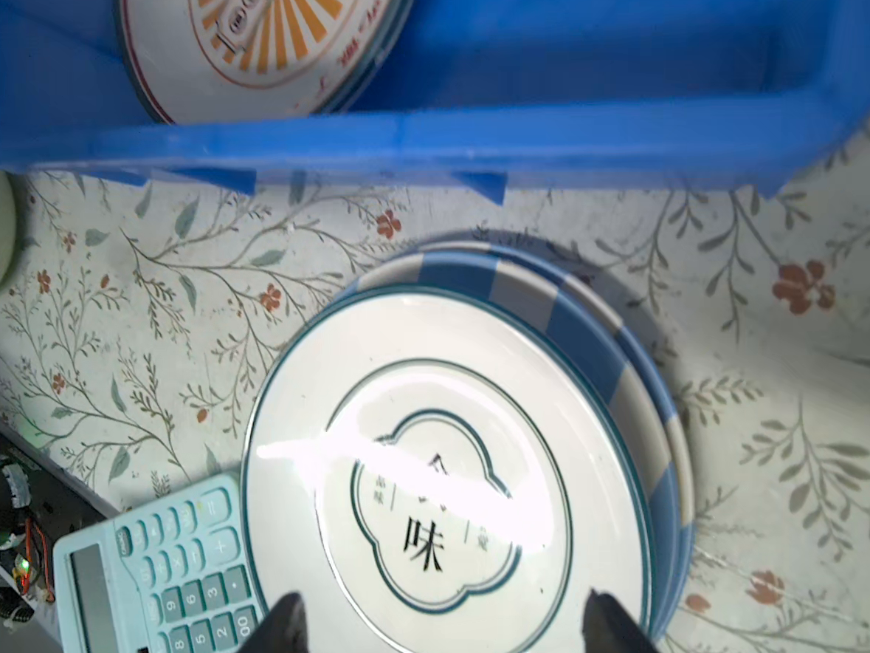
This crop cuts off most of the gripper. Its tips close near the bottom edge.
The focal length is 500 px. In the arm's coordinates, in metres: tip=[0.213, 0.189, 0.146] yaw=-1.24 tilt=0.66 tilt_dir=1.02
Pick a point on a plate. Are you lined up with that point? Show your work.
Plate: pixel (442, 492)
Spot straight below the gripper: (571, 480)
Offset right in the picture ≈ -0.063 m
Offset up in the picture ≈ -0.013 m
Picture right, in the arm's axes = (cos(yaw), sin(yaw)) = (cos(-1.24), sin(-1.24)) = (0.325, -0.946)
Picture up, in the arm's axes = (-sin(yaw), cos(yaw)) = (0.946, 0.325)
Move = offset right × picture right + offset up × picture up = -0.063 × (0.325, -0.946) + (-0.013) × (0.946, 0.325) = (-0.033, 0.055) m
Goal = tip + move = (0.213, 0.189) + (-0.033, 0.055) = (0.180, 0.244) m
Distance to move = √((-0.033)² + 0.055²) = 0.064 m
Lined up (within 0.02 m)? 0.064 ≥ 0.02, so no
